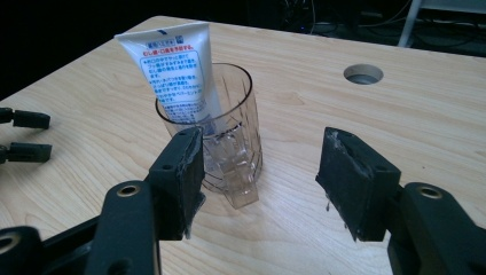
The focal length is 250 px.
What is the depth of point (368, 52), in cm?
37.1
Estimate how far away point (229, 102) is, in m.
0.24
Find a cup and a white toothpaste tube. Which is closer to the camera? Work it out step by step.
Cup: pixel (233, 160), depth ≈ 19.8 cm
White toothpaste tube: pixel (169, 50), depth ≈ 16.0 cm
Comparison: 16.0 < 19.8
Closer to the camera: white toothpaste tube
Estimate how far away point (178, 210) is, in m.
0.07
